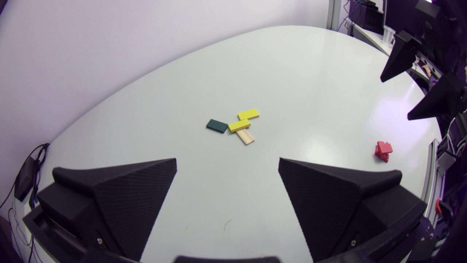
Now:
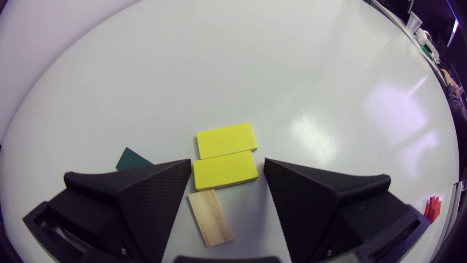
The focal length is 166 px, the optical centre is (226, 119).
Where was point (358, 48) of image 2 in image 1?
[314, 74]
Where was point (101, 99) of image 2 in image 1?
[189, 105]
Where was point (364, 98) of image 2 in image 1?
[310, 97]
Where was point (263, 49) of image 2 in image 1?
[261, 84]
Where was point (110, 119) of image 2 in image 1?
[197, 112]
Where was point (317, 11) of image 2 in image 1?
[293, 57]
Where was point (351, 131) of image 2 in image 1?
[300, 110]
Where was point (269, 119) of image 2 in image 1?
[263, 108]
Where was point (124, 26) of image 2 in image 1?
[185, 72]
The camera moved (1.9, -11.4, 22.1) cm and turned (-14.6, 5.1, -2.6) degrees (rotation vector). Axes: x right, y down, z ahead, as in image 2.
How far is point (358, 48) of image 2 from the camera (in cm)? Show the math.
Same point in image 1: (314, 74)
Lens distortion: too large to triangulate
Estimated depth ≈ 18.6 cm
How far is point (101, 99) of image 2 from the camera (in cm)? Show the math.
Same point in image 1: (189, 105)
Lens distortion: too large to triangulate
Estimated depth ≈ 14.9 cm
